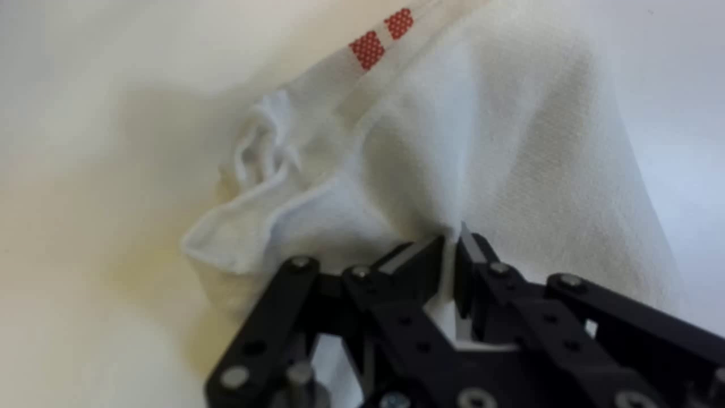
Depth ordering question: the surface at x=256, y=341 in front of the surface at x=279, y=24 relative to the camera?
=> Yes
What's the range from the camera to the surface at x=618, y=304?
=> 112 millimeters
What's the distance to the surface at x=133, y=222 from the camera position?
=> 161 millimeters
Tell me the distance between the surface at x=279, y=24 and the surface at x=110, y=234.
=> 103 millimeters
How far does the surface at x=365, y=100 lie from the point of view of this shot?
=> 152 millimeters
